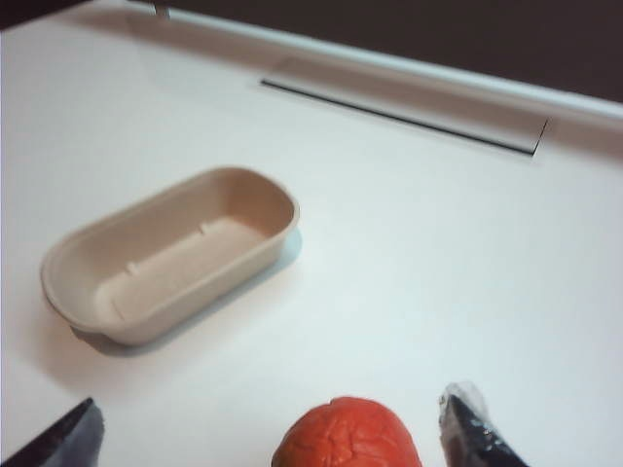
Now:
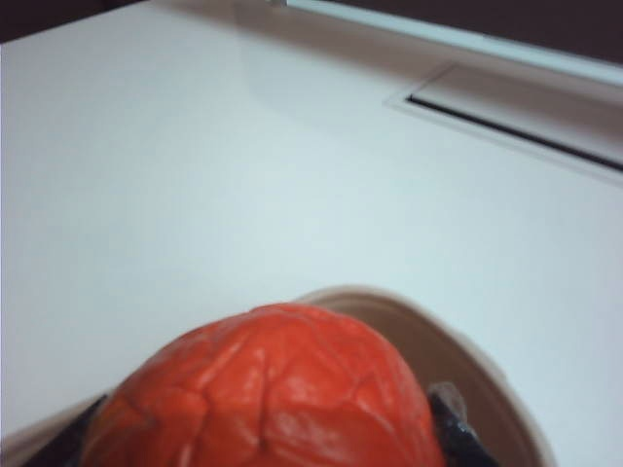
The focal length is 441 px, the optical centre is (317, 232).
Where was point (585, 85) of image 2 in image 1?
[370, 67]
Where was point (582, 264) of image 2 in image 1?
[346, 159]
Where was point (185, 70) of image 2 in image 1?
[98, 72]
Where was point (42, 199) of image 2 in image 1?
[20, 162]
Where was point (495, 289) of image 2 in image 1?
[302, 174]
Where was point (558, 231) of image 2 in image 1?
[338, 146]
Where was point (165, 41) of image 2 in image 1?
[76, 50]
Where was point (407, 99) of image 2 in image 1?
[261, 82]
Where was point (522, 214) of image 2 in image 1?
[321, 140]
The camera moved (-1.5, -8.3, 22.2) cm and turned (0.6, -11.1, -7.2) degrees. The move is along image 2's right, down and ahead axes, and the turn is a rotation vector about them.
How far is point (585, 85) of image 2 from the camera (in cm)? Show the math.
Same point in image 1: (370, 67)
Lens distortion: small
Without the rotation = (370, 67) rotated by (-0.6, 11.1, 7.2) degrees = (481, 78)
Shift in x = 481 - 585 = -104 px
Pixels from centre = 481 - 317 = 164 px
Depth = (focal length * move right - pixels from centre * move ahead) / shift = (441 * (-1.5) - 164 * 22.2) / (-104) = (-661.5 - 3640.8) / (-104) = -4302.3 / (-104) = 41.4 cm
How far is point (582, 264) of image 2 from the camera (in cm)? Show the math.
Same point in image 1: (346, 159)
Lens distortion: small
Without the rotation = (346, 159) rotated by (-0.6, 11.1, 7.2) degrees = (443, 171)
Shift in x = 443 - 582 = -139 px
Pixels from centre = 443 - 317 = 126 px
Depth = (focal length * move right - pixels from centre * move ahead) / shift = (441 * (-1.5) - 126 * 22.2) / (-139) = (-661.5 - 2797.2) / (-139) = -3458.7 / (-139) = 24.9 cm
